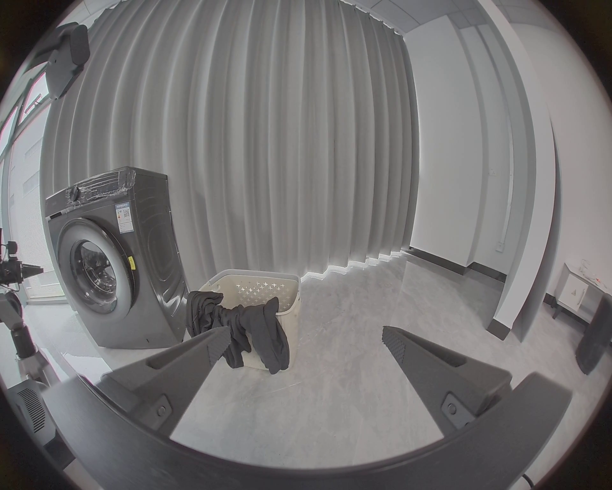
| lens-to-spot at pixel (337, 285) distance | 125.5 cm. |
| the basket seen at (255, 284) depth estimate | 72.9 cm. |
| range delta the spot at pixel (224, 293) minus the spot at pixel (265, 365) | 24.9 cm. |
| the spot at pixel (394, 188) distance to camera | 146.4 cm. |
| direct distance the spot at pixel (224, 293)–the basket seen at (255, 284) | 15.1 cm. |
| depth of the spot at pixel (313, 196) | 118.1 cm. |
| the spot at pixel (454, 270)–the spot at pixel (313, 196) distance | 158.6 cm. |
| the spot at pixel (448, 310) vs the spot at pixel (454, 270) farther | The spot at pixel (454, 270). |
